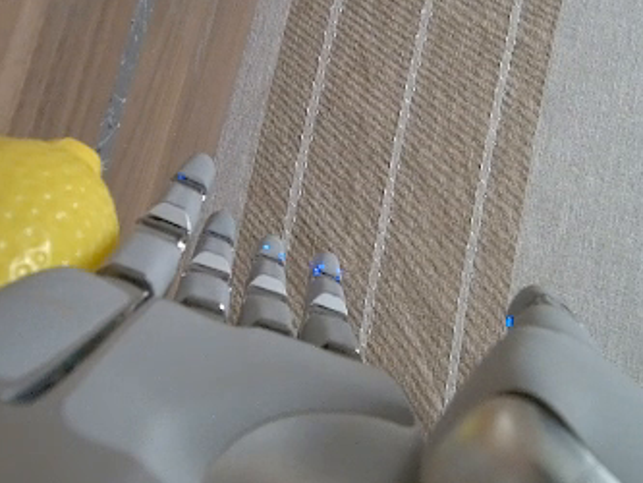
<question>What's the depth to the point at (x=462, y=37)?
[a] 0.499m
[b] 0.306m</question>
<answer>[a]</answer>
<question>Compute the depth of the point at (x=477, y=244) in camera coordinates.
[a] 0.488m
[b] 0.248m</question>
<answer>[a]</answer>
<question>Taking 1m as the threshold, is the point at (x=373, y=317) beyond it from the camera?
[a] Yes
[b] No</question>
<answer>[b]</answer>
